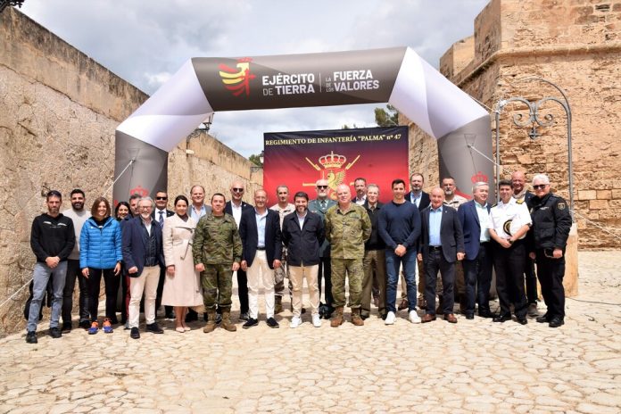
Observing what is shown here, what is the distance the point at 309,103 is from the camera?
6301 millimetres

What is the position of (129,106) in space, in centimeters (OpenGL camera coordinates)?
(-314, 174, -826)

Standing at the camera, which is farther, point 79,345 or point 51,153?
point 51,153

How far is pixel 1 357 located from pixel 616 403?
474 cm

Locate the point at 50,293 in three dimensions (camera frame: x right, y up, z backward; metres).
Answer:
(-2.68, -0.90, -4.90)

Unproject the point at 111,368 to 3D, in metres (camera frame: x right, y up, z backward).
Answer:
(-1.59, -1.29, -3.81)

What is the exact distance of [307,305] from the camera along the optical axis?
6.39m

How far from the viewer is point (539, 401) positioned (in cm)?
292

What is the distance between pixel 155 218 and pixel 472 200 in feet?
12.3

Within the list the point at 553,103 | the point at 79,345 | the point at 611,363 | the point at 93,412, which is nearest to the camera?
the point at 93,412

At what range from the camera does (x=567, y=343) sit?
13.8 ft

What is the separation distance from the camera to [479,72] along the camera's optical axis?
12375mm

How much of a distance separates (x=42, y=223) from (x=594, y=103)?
1143cm

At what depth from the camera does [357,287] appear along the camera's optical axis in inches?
208

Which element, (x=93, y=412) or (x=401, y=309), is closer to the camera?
(x=93, y=412)

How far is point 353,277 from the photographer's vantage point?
5281 millimetres

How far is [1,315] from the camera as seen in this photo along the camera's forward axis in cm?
495

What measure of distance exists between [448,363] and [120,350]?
9.51 feet

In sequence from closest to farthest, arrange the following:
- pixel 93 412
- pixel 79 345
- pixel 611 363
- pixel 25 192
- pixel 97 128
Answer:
pixel 93 412 → pixel 611 363 → pixel 79 345 → pixel 25 192 → pixel 97 128

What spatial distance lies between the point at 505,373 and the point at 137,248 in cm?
369

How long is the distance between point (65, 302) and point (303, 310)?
9.13 feet

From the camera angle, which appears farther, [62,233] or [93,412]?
[62,233]

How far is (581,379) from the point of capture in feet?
10.8
